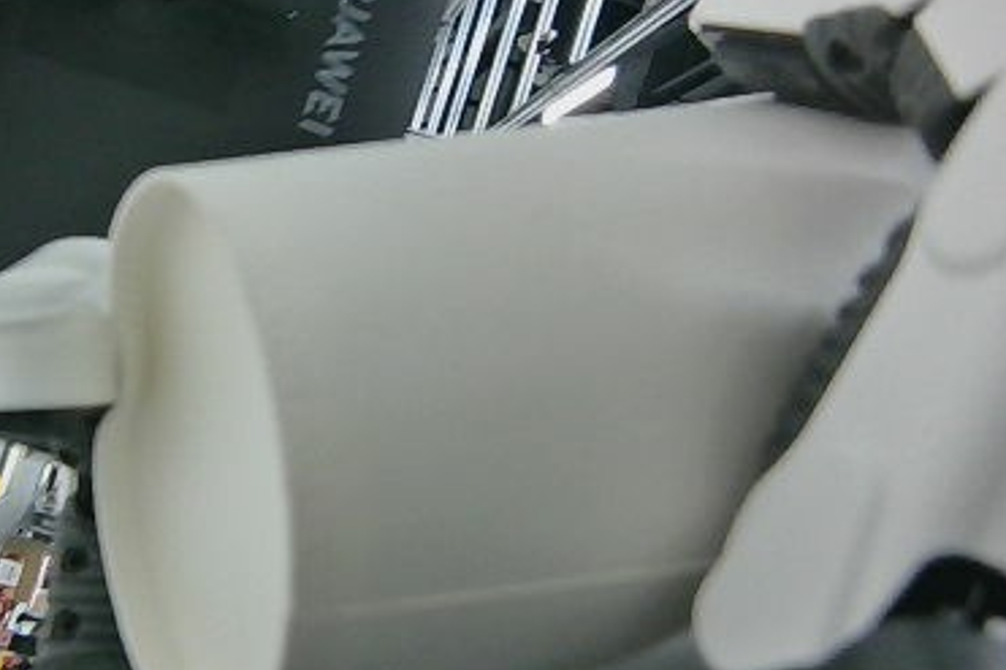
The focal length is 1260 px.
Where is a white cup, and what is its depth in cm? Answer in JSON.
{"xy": [429, 446], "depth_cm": 10.5}
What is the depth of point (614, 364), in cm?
11.1
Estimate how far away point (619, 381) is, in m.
0.111
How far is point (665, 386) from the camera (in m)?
0.112
